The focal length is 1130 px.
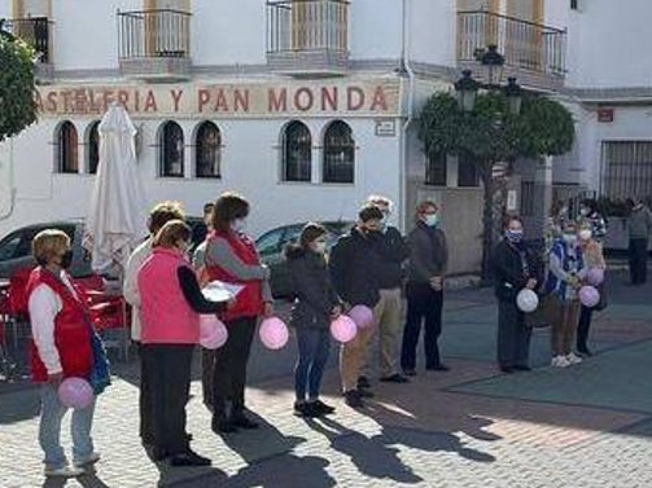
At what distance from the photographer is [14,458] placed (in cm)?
846

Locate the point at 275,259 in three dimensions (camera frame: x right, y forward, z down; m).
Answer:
(-0.77, 18.13, 0.25)

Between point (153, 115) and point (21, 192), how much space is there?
4.55m

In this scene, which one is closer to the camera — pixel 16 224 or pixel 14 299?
pixel 14 299

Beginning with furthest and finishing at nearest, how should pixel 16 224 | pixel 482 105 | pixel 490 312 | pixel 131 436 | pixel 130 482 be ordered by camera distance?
pixel 16 224
pixel 482 105
pixel 490 312
pixel 131 436
pixel 130 482

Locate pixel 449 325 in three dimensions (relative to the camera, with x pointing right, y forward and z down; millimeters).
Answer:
(1700, 15589, 1128)

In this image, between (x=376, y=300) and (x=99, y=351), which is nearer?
(x=99, y=351)

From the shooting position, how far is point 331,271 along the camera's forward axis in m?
10.4

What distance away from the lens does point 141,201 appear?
14.5m

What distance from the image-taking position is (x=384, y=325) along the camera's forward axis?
11.0 metres

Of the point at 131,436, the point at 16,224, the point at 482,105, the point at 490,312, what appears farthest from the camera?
the point at 16,224

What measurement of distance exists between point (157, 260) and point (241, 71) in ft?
52.0

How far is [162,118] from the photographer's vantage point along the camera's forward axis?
24999mm

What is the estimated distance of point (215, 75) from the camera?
2389cm

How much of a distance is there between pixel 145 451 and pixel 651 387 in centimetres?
513

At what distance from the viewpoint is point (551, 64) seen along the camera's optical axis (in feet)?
81.5

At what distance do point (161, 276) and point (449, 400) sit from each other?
11.8 feet

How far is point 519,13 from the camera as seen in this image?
79.1 feet

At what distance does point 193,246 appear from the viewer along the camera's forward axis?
39.7 ft

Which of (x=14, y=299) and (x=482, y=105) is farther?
(x=482, y=105)

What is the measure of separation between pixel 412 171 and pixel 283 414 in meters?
12.2

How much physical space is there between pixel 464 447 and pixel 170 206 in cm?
285

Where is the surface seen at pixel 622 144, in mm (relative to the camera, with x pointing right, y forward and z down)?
(6911, 25946, -2347)
